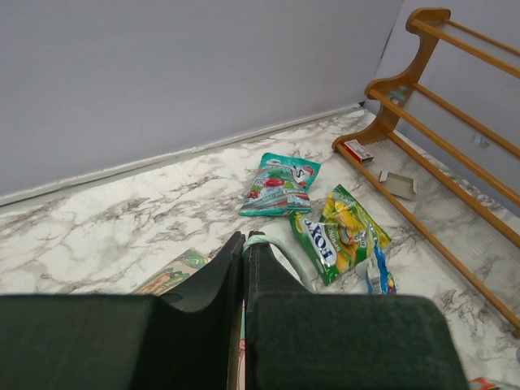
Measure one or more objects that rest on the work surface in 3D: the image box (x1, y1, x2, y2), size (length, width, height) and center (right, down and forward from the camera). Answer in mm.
teal snack bag: [240, 153, 321, 216]; [148, 116, 53]; [44, -15, 614] mm

